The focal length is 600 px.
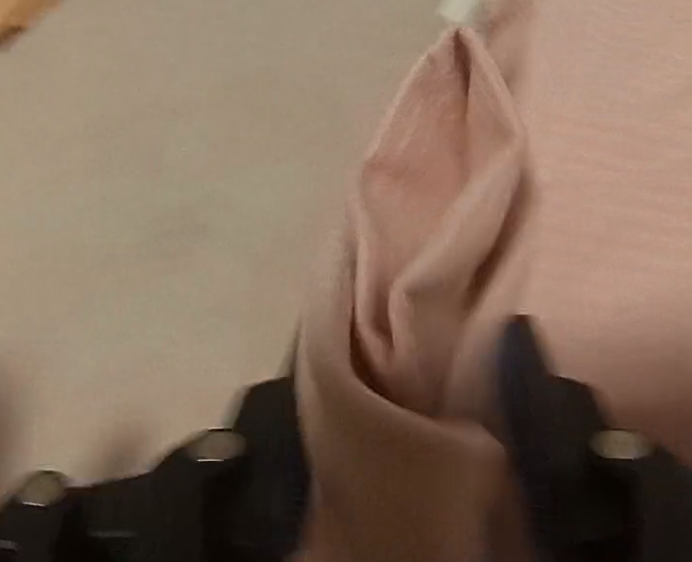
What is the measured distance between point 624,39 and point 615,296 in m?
0.080

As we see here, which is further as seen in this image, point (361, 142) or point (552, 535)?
point (361, 142)

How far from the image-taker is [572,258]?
5.12 inches

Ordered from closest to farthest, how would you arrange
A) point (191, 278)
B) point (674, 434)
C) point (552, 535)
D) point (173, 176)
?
point (552, 535)
point (674, 434)
point (191, 278)
point (173, 176)

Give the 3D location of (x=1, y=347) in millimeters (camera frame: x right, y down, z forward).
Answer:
(-153, 35, 236)

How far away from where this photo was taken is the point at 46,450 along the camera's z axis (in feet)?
0.666

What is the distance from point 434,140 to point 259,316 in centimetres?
8.5

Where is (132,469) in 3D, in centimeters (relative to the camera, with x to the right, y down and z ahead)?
(-7.2, 6.5, 18.7)

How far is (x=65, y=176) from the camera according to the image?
273 mm

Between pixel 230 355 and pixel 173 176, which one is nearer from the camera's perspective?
pixel 230 355

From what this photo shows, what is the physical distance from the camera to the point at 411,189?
0.466 ft

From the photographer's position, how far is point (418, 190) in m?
0.142

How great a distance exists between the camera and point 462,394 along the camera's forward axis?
4.71 inches

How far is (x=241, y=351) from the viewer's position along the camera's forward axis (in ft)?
0.632

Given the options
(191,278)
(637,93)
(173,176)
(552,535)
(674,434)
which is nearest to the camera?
(552,535)

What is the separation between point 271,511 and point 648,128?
12.6cm

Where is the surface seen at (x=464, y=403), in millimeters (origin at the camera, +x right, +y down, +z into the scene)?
(23, 25, 119)

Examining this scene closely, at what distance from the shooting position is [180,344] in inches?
8.00

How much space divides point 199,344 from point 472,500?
11.8 centimetres

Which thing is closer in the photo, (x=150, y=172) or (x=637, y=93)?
(x=637, y=93)

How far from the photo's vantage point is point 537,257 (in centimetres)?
13.3

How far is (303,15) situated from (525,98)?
0.158m
